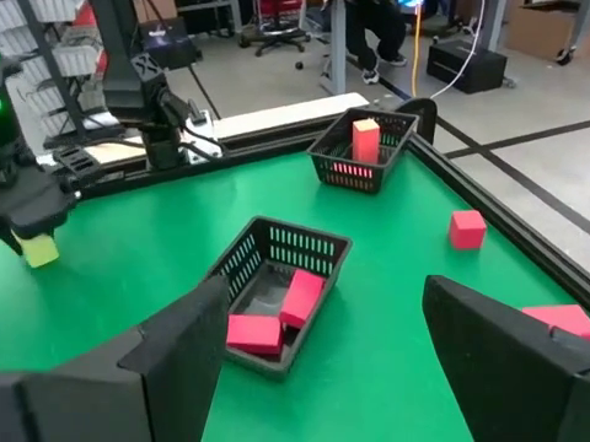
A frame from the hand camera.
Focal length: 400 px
(1) Which object has the greater depth, the spot at (64, 351) or the yellow block seen at (38, 251)?
Solution: the yellow block seen at (38, 251)
(2) Let me know the depth of the spot at (425, 349). (Unit: feet) Roughly is fine.
Solution: 1 foot
(3) Where along the depth axis is the spot at (586, 17), counting from the camera? (Unit: feet) Roughly is fine.
Solution: 9 feet
(4) What's the 3D distance the yellow block seen at (38, 251) to the spot at (19, 26)? (Unit: feet) Roughly is fine.
Solution: 8 feet
(5) Guess how far the spot at (511, 97) is from the lens. (Unit: feet) Roughly is fine.
Solution: 9 feet
(6) Compute the depth of the spot at (479, 122) in camera coordinates. (Unit: feet) Roughly is fine.
Solution: 8 feet
(7) whats closer to the camera the spot at (19, 26) or the spot at (113, 71)
Solution: the spot at (113, 71)
